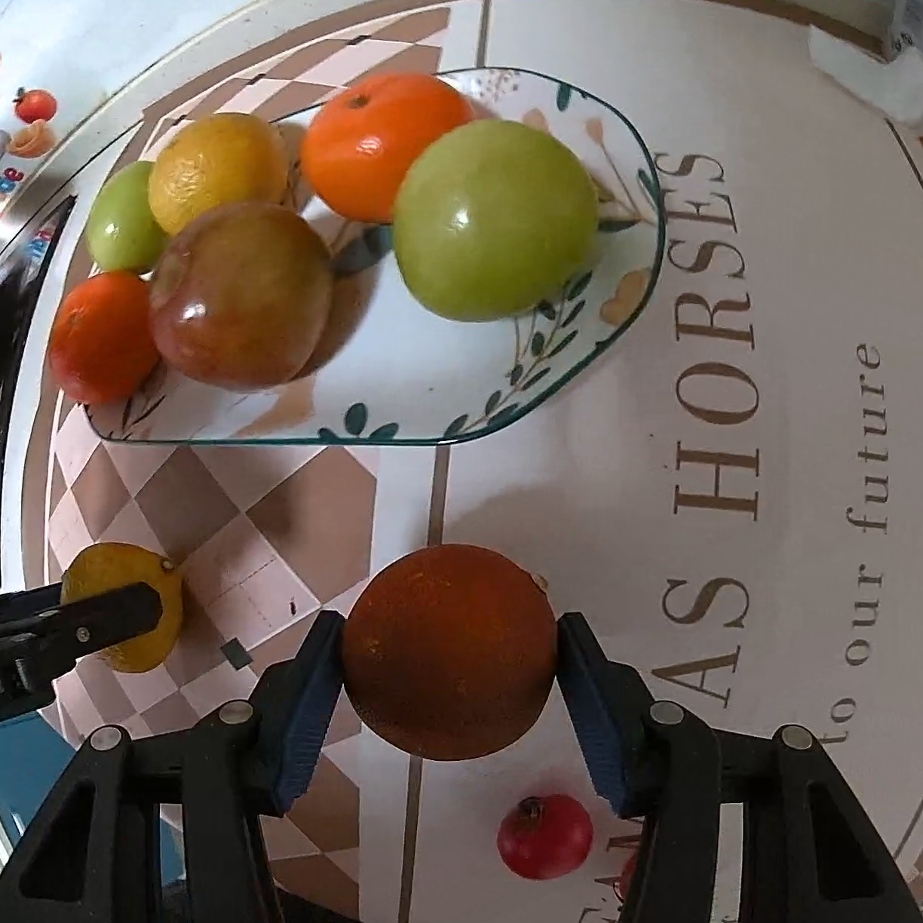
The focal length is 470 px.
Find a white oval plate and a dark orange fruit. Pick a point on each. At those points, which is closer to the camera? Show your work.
White oval plate: pixel (408, 376), depth ≈ 14.1 cm
Dark orange fruit: pixel (450, 638), depth ≈ 8.6 cm
Compare the depths: 8.6 < 14.1
Answer: dark orange fruit
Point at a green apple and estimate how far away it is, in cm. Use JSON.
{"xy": [496, 216], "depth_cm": 9.0}
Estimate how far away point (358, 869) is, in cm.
15.2
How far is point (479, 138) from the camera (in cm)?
8.7
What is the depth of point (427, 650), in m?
0.086
